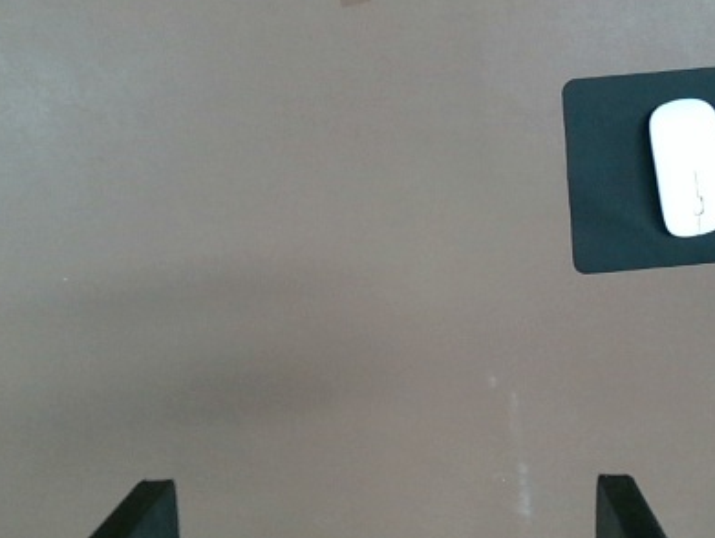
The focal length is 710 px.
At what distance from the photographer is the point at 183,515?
67.5 cm

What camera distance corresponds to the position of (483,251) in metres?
0.59

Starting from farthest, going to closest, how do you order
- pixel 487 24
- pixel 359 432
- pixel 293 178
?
pixel 359 432 → pixel 293 178 → pixel 487 24

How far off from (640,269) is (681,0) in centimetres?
22.1

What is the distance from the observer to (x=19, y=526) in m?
0.70

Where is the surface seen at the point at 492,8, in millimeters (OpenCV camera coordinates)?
(108, -208, 546)

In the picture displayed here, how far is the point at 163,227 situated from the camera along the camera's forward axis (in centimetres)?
61.8

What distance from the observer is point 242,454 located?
656 mm

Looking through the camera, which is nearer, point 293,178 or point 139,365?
point 293,178

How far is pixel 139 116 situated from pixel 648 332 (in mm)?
465

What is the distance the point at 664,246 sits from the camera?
571 millimetres

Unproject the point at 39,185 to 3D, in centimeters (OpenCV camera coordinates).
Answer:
(-26.6, -7.1, 62.3)

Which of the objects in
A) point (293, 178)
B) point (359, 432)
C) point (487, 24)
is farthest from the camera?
point (359, 432)

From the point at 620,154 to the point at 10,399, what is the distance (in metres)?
0.57

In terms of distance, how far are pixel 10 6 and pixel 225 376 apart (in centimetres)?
35.3

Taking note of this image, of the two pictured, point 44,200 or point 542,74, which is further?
point 44,200

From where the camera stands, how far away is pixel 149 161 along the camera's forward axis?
1.992 feet

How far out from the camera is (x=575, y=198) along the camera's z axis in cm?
57.2

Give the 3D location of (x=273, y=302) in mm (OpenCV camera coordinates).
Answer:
(-70, 28, 621)

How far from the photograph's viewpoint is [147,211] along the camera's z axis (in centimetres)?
61.7

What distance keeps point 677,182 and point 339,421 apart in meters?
0.35

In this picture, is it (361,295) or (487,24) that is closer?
(487,24)

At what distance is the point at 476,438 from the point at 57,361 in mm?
373
